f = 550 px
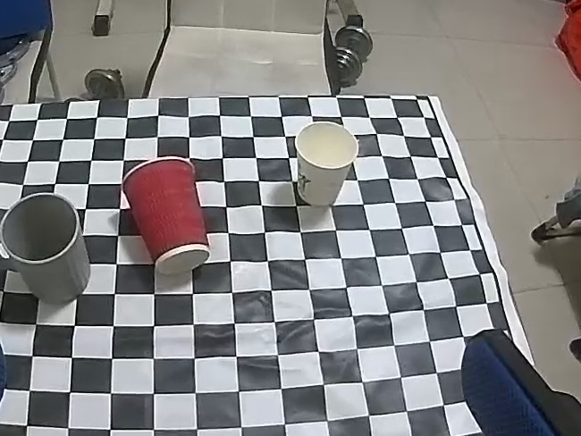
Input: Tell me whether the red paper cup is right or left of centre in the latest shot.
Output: left
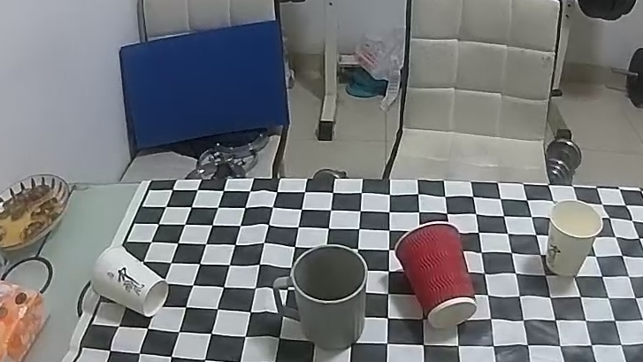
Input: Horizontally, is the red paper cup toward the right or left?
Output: right
